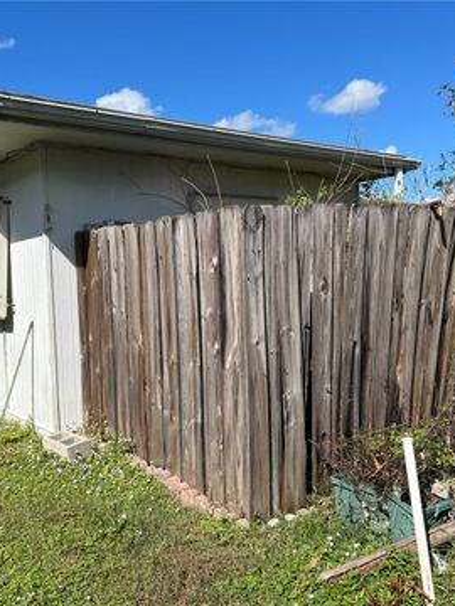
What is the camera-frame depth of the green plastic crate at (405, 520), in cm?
287.3
